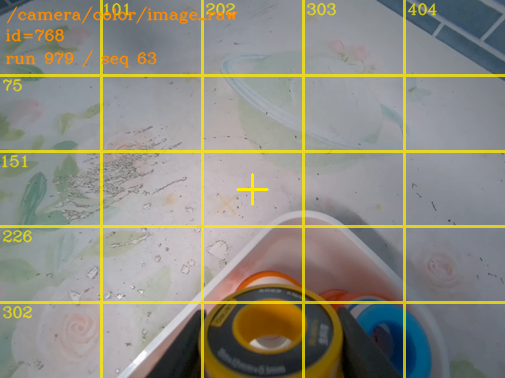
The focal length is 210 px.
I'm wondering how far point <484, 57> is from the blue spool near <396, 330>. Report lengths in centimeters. ~44.8 cm
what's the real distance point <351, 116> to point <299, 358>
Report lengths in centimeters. Close to 30.2 cm.
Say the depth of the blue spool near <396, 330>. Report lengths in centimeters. About 14.6 cm.
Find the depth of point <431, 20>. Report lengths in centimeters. Somewhere near 35.9 cm.
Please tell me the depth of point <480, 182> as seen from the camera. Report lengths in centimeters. The camera is 25.7 cm from point <480, 182>.
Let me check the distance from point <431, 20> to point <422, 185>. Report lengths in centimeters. It comes to 30.4 cm.
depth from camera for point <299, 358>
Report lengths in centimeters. Close to 5.9 cm.
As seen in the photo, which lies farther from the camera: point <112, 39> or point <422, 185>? Probably point <112, 39>.
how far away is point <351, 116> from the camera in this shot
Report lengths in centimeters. Point <351, 116> sits about 29.4 cm away.
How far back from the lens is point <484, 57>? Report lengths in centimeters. 33.3 cm from the camera.
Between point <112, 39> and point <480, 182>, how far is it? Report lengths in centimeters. Straight line: 56.2 cm.
